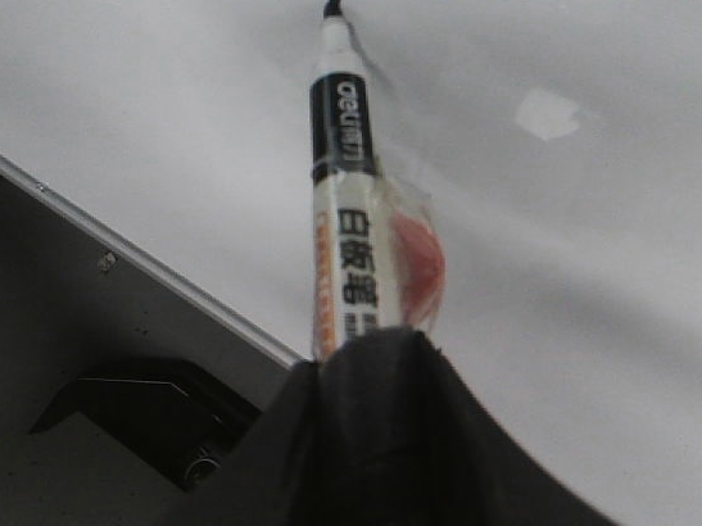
**Find a marker and give the pixel.**
column 344, row 212

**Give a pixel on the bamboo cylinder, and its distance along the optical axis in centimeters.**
I can't spot any bamboo cylinder.

